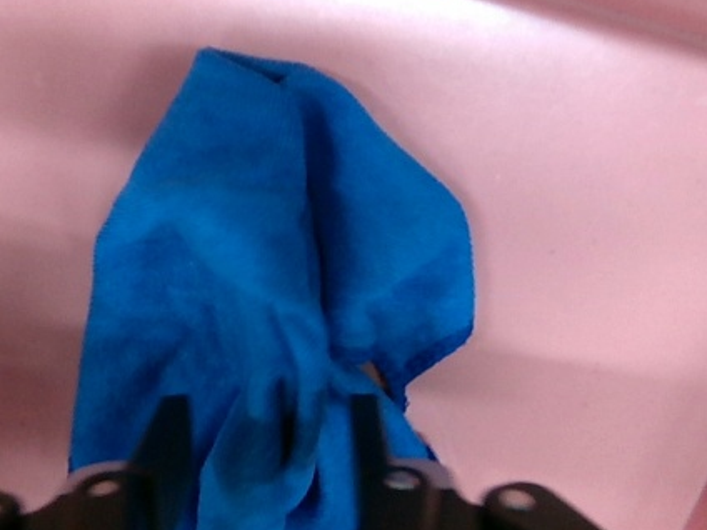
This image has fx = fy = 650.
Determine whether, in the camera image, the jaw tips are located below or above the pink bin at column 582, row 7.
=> Below
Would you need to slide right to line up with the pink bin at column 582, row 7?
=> Yes
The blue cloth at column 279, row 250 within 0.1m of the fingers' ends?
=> Yes
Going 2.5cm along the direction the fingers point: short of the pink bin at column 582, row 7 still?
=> No
